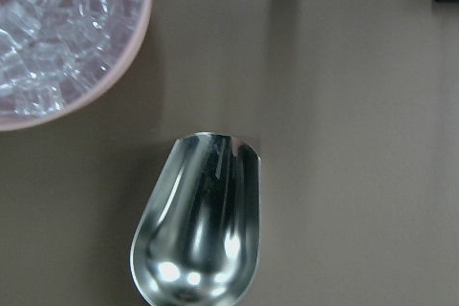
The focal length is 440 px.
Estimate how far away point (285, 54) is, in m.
0.377
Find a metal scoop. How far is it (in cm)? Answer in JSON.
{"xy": [196, 239], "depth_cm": 34.7}
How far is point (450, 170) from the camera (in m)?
0.387
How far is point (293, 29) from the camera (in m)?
0.377
